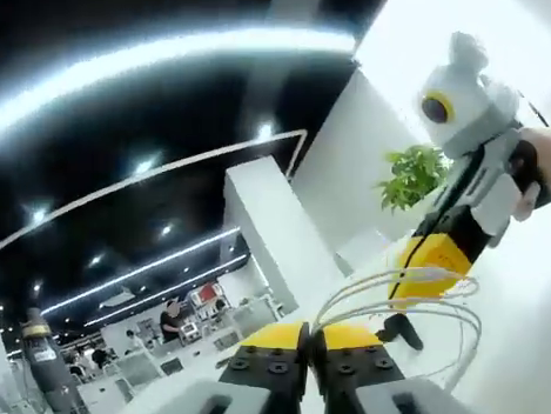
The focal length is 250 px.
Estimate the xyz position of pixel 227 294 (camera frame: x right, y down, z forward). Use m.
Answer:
(-1.149, 2.008, 5.418)

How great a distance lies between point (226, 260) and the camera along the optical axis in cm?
564.9

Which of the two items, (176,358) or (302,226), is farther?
(302,226)

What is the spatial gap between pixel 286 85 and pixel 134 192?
2.240 metres

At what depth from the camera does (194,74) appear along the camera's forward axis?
191.3cm

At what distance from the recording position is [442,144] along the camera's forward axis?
0.151 m

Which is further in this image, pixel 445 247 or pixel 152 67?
pixel 152 67

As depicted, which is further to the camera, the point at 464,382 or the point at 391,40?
the point at 391,40

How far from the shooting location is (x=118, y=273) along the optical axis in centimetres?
405.1

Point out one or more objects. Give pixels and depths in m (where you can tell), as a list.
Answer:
- black Velcro strap (402,331): 0.199 m
- white earphone cable (411,304)
- green plant (415,174): 0.793 m

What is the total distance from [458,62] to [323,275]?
283.2 centimetres

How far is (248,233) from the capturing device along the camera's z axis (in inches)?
122.11

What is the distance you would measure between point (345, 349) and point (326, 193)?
11.950 feet

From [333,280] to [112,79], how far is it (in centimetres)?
306.0

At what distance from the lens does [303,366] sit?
0.080 meters

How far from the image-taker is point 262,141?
3.083 metres

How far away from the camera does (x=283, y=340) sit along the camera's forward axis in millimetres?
88

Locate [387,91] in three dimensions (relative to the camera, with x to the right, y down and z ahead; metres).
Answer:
(1.157, -1.247, 2.238)
